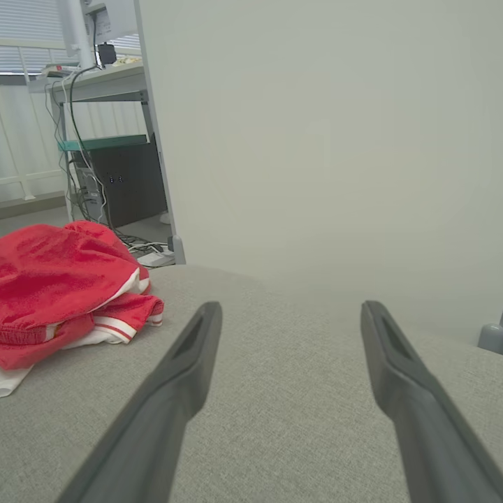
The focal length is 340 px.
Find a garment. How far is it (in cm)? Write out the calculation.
Location: (54, 281)
Endpoints: (0, 239), (47, 356)
Apparent size = √((47 - 0)² + (356 - 239)²) = 126 px
Real size ≈ 13.4 cm
Distance from the camera = focal length × real size / apparent size = 340 × 13.4 / 126 = 36.2 cm
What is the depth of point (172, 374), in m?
0.077
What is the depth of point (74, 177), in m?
2.013
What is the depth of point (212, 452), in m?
0.251
